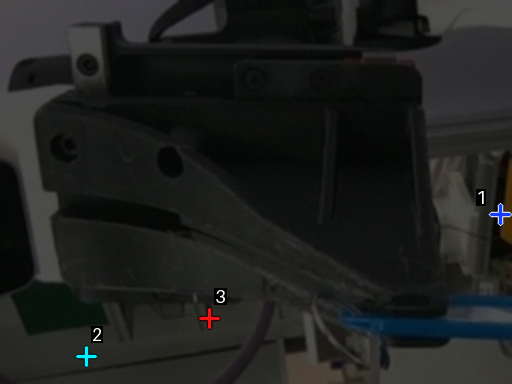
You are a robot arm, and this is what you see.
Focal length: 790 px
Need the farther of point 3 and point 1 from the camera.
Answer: Point 3.
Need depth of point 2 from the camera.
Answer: 3.12 meters.
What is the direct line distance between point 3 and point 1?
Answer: 1.83 meters.
